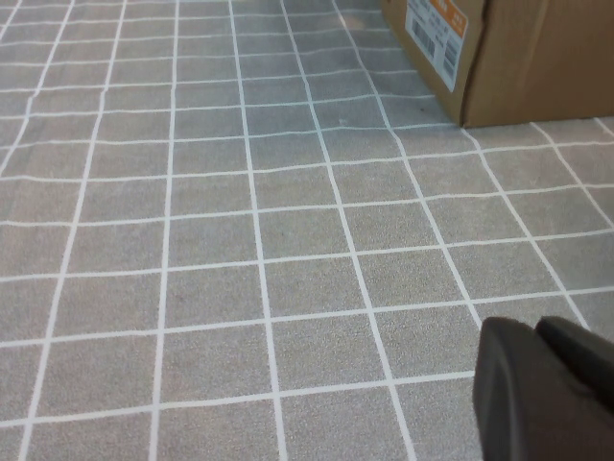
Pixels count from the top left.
What's the length of the vector from the point at 261,234 to the point at 375,129, in mm? Reply in plain English.
distance from the point at 261,234 to the point at 375,129 is roughly 129 mm
What's the length of the vector from the point at 610,157 to the point at 41,207, in mm? Reply in plain English.
distance from the point at 610,157 to the point at 41,207 is roughly 347 mm
What's the length of the vector from the point at 529,167 to the point at 417,284, in mm? Reply in plain English.
distance from the point at 529,167 to the point at 417,284 is roughly 129 mm
Give me the depth of the point at 529,167. Give it in mm. Reply in plain English.
The point at 529,167 sits 363 mm from the camera.
Does the camera see the point at 610,157 from a shorter distance than the point at 417,284?
No
